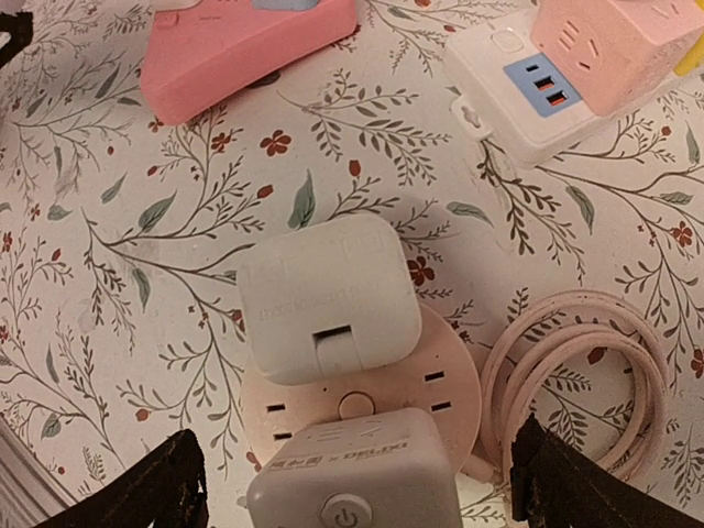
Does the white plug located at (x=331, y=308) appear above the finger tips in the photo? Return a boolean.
True.
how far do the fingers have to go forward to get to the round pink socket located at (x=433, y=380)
About 4.5 centimetres, forward only.
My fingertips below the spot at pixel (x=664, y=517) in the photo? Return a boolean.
False.
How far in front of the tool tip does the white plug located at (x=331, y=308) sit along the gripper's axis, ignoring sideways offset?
4.9 centimetres.
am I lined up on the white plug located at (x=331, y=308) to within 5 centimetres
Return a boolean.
True
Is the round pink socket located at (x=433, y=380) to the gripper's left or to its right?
Right, I think.
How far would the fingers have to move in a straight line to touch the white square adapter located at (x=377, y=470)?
I'd put it at 1.4 centimetres.
